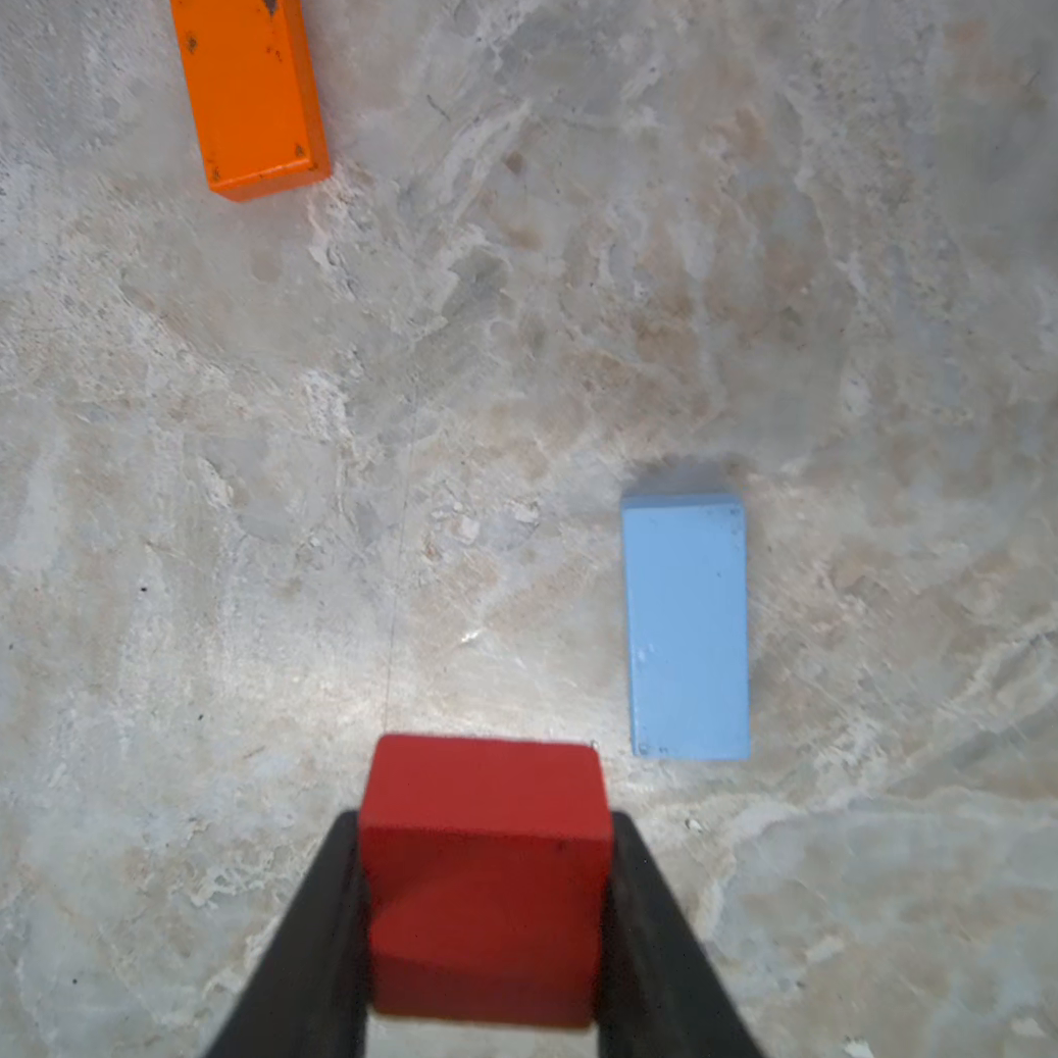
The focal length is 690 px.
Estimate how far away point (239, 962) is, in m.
0.217
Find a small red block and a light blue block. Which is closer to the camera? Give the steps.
Small red block: pixel (484, 899), depth ≈ 8.1 cm
Light blue block: pixel (688, 628), depth ≈ 16.8 cm
Compare the depths: 8.1 < 16.8
Answer: small red block
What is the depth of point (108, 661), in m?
0.210
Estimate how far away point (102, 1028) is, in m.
0.228
